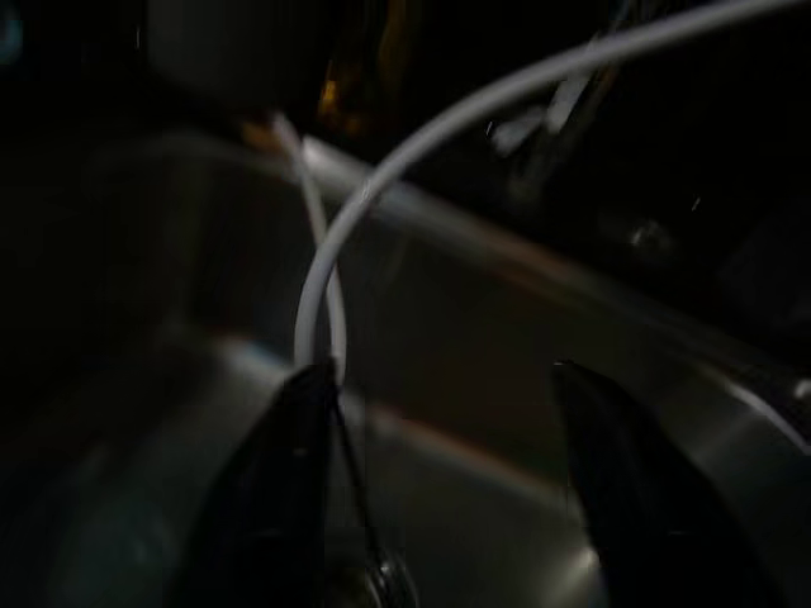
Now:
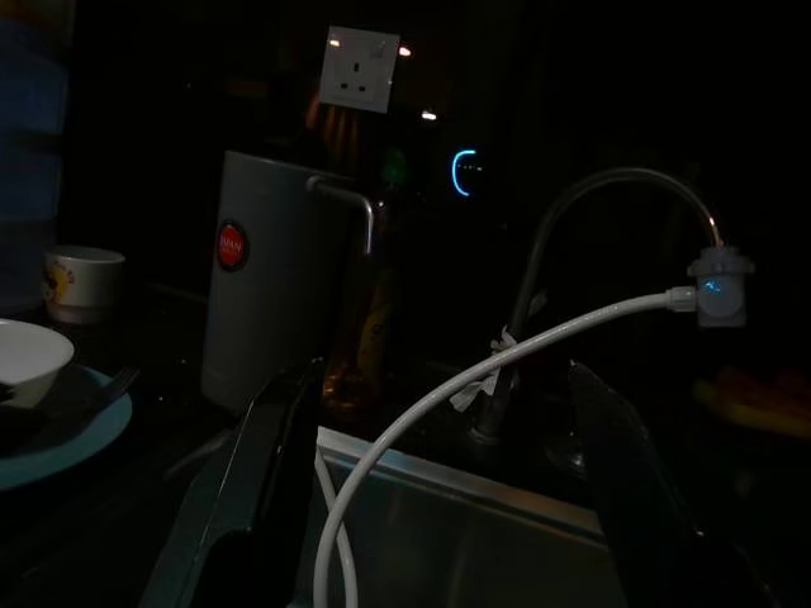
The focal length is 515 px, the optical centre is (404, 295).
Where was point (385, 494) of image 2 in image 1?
[391, 238]
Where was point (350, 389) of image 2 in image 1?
[360, 99]
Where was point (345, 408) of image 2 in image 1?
[350, 122]
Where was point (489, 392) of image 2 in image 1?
[555, 124]
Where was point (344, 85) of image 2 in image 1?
out of view
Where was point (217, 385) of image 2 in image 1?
[169, 50]
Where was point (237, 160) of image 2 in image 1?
out of view
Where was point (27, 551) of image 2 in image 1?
out of view
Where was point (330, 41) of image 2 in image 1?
out of view
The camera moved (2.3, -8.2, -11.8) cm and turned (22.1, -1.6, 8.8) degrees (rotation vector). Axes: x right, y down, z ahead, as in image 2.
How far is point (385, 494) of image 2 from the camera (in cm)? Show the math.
In image 1: (391, 238)
Lens distortion: small
Corrected for the turn = (391, 238) rotated by (-22.1, 1.6, -8.8) degrees = (412, 441)
Shift in y = 441 - 494 = -53 px
Pixels from centre = 441 - 295 = 146 px
Depth = (focal length × move down - pixels from centre × move ahead) / shift = (515 × (-8.2) - 146 × (-11.8)) / (-53) = (-4223 - (-1722.8)) / (-53) = -2500.2 / (-53) = 47.2 cm
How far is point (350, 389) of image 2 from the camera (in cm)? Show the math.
In image 1: (360, 99)
Lens distortion: small
Corrected for the turn = (360, 99) rotated by (-22.1, 1.6, -8.8) degrees = (364, 313)
Shift in y = 313 - 389 = -76 px
Pixels from centre = 313 - 295 = 18 px
Depth = (focal length × move down - pixels from centre × move ahead) / shift = (515 × (-8.2) - 18 × (-11.8)) / (-76) = (-4223 - (-212.4)) / (-76) = -4010.6 / (-76) = 52.8 cm
